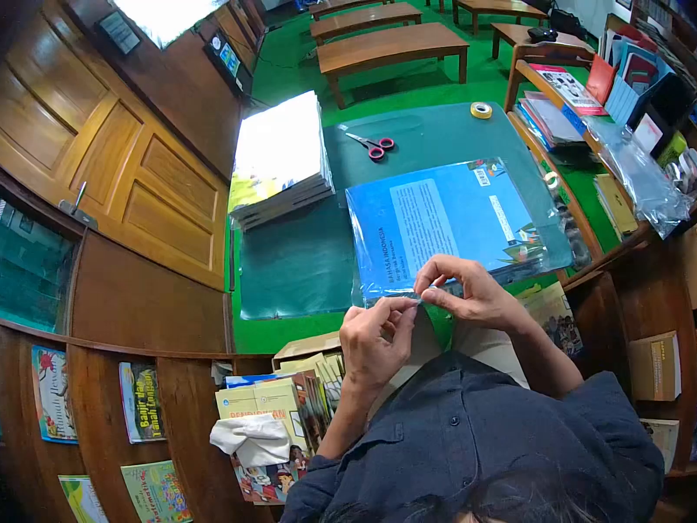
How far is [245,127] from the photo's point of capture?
57.3 centimetres

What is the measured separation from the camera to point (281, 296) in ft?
1.479

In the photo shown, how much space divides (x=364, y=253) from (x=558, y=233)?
1.097ft

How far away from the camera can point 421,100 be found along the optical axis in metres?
1.510

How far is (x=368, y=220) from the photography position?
44.0 centimetres

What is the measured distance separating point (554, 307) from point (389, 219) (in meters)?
0.780

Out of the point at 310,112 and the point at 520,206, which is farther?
the point at 310,112

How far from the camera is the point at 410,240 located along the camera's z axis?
1.351 ft

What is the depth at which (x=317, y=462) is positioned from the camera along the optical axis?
305 mm

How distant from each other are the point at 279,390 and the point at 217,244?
3.617 feet

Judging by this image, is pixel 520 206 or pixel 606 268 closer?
pixel 520 206

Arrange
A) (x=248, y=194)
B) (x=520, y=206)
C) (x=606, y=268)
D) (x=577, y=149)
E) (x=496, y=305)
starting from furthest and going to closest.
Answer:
1. (x=577, y=149)
2. (x=606, y=268)
3. (x=248, y=194)
4. (x=520, y=206)
5. (x=496, y=305)

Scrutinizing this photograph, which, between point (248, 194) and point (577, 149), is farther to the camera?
point (577, 149)

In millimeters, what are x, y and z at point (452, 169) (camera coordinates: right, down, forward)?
(182, -164, 430)

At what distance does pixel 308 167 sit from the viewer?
44.8 centimetres

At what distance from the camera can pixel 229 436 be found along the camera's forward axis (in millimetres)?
452

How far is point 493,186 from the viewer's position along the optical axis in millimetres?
401

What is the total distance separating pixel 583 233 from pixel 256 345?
147.3 centimetres

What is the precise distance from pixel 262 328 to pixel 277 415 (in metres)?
0.846

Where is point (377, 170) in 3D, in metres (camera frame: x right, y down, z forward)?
(0.055, -0.173, 0.485)

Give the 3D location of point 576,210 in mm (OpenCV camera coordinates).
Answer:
(755, -173, 635)

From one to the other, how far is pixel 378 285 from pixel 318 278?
0.108 meters

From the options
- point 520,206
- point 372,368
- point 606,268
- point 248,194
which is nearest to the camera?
point 372,368
